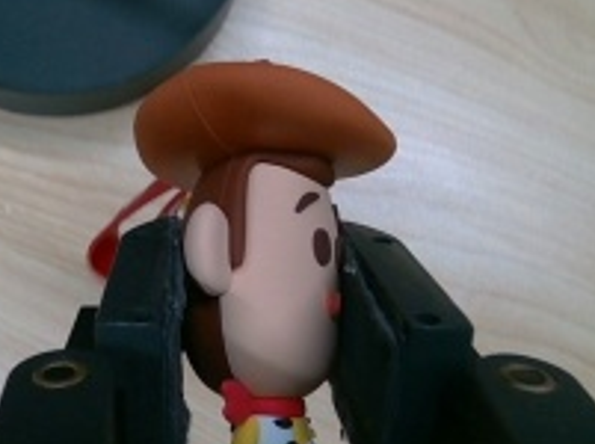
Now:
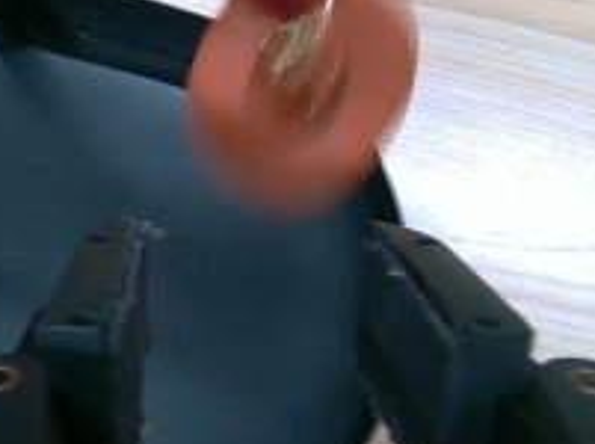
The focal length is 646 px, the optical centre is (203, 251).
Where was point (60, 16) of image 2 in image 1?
out of view
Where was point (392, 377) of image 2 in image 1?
on the gripper
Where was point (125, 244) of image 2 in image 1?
on the gripper
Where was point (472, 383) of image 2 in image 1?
on the gripper
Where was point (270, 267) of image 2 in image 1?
out of view
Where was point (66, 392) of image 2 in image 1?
on the gripper
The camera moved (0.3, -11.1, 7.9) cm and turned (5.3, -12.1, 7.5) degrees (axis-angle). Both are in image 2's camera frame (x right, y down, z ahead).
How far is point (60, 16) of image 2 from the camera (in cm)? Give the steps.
In image 1: out of view, so can't triangulate
Depth by eye ≈ 20.7 cm
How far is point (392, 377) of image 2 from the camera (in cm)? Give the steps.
In image 1: it moves with the camera, so can't triangulate
Depth by eye ≈ 9.2 cm
